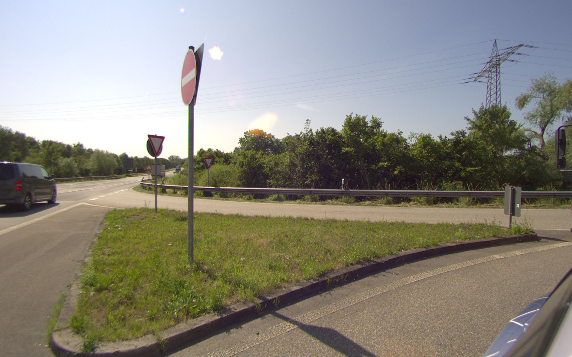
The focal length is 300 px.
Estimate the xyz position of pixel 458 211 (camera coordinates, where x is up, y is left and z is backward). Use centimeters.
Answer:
(-147, -728, -1221)

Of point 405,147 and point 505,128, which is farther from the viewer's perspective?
point 505,128

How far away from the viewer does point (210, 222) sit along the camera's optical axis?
825cm

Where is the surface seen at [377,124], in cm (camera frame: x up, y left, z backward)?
(347, -684, -2111)

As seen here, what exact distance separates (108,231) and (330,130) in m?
18.3

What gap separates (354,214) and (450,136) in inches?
721

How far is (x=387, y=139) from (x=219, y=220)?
1683 centimetres

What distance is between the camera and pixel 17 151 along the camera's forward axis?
65056 mm

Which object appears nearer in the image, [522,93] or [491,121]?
[491,121]

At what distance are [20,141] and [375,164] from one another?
258ft

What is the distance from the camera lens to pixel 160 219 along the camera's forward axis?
9186 mm

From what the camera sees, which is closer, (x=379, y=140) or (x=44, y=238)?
(x=44, y=238)

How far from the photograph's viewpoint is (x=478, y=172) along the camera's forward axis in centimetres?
2392

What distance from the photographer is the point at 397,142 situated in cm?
2262

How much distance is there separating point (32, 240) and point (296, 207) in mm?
9722

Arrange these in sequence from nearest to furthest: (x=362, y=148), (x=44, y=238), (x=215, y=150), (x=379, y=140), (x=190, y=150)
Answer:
(x=190, y=150)
(x=44, y=238)
(x=362, y=148)
(x=379, y=140)
(x=215, y=150)

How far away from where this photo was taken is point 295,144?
24.8 metres

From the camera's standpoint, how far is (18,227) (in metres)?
8.16

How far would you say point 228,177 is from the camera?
3761cm

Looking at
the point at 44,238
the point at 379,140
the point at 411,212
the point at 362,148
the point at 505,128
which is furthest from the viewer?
the point at 505,128

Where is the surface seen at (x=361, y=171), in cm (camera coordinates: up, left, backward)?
(27, -600, -2224)

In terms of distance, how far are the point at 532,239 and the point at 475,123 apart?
28180 millimetres

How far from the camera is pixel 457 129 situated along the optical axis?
2507 cm
